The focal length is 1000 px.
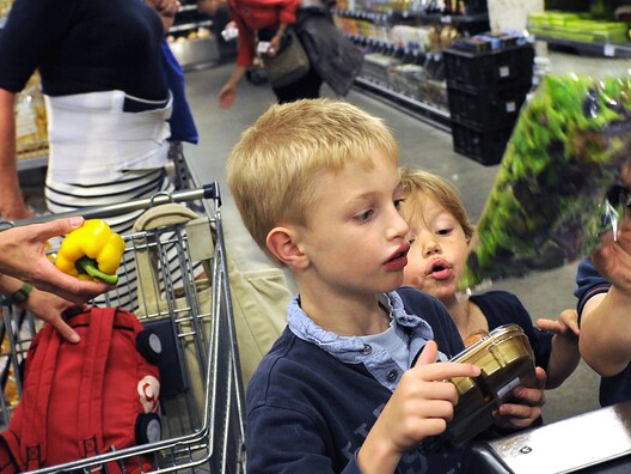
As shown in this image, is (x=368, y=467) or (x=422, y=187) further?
(x=422, y=187)

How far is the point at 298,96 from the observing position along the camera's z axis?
6.09 m

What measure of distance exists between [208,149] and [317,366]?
8270mm

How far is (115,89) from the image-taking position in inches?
112

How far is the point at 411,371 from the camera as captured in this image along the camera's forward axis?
1.02 metres

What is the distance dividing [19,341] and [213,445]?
0.96m

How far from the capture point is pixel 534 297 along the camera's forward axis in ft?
15.1

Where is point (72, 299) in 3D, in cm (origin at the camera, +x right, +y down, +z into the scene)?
(-41, 11, 173)

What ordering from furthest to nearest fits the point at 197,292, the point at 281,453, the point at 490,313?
1. the point at 197,292
2. the point at 490,313
3. the point at 281,453

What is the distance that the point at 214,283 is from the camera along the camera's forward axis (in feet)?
7.14

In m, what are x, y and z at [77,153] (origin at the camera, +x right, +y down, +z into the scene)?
(-0.68, -0.24, 2.91)

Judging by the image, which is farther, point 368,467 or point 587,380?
point 587,380

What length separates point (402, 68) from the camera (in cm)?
1036

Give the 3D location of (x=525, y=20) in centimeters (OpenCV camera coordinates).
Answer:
(168, -173, 794)

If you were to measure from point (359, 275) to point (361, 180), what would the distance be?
0.13 m

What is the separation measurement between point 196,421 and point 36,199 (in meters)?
2.23

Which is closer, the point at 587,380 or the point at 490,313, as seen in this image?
the point at 490,313

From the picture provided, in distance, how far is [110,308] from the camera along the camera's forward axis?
230cm

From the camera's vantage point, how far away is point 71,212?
2.85 m

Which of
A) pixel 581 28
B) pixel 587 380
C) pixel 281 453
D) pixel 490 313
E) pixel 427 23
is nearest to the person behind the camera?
pixel 281 453

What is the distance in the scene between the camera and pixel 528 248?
1.09 meters

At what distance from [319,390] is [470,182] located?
553cm

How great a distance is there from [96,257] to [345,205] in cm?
58
